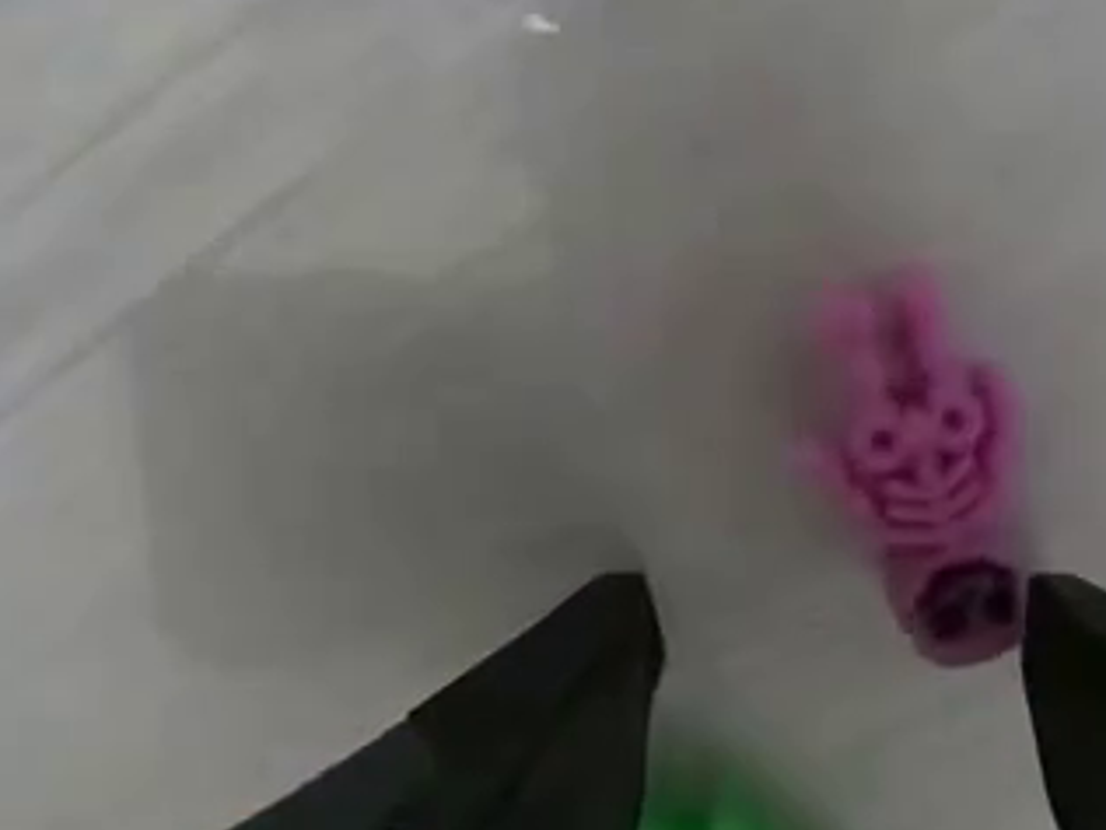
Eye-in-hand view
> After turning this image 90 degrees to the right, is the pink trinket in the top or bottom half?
bottom
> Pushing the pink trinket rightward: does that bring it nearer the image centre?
no
